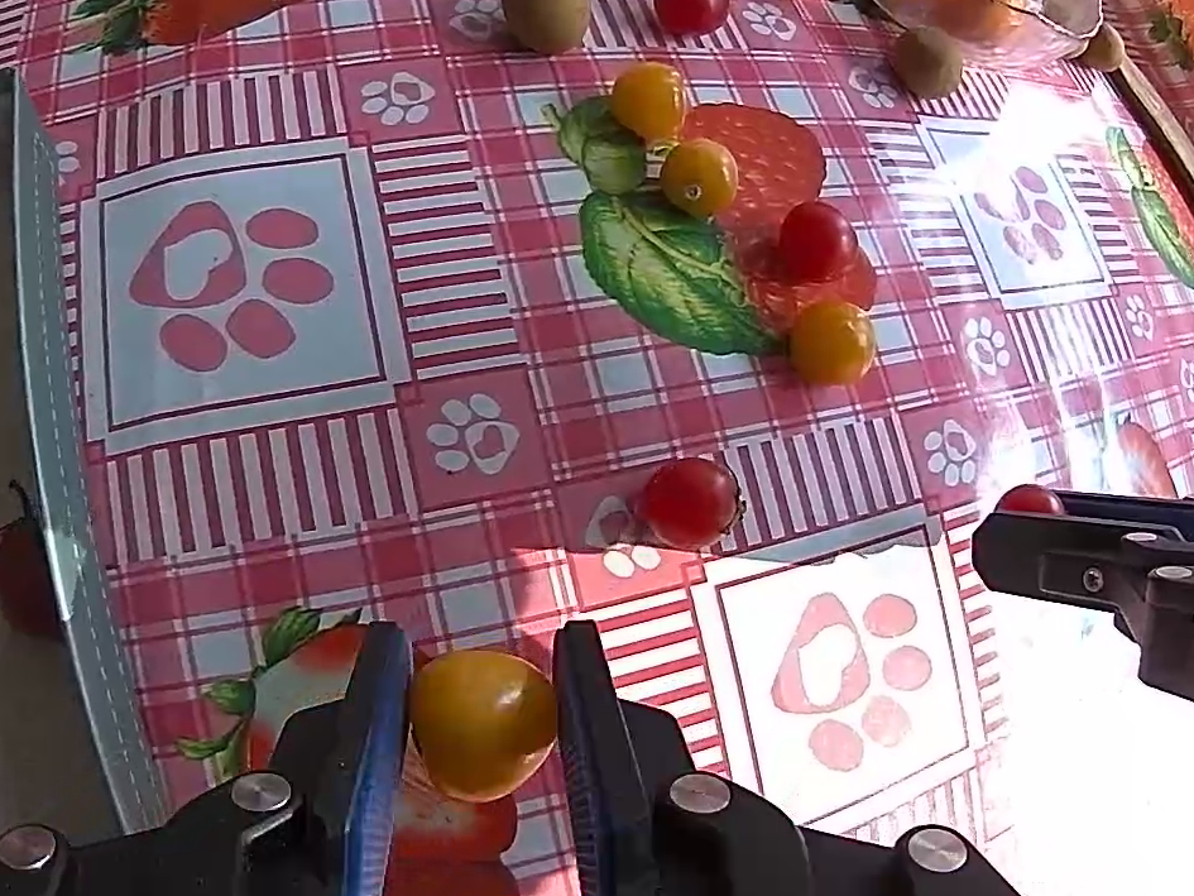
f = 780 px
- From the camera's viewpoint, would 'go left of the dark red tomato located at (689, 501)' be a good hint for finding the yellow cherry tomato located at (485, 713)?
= yes
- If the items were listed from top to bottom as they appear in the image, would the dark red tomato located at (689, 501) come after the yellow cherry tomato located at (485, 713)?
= no
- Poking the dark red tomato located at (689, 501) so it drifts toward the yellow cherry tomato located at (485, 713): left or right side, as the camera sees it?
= right
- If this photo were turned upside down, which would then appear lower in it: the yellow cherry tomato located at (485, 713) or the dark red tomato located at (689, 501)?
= the dark red tomato
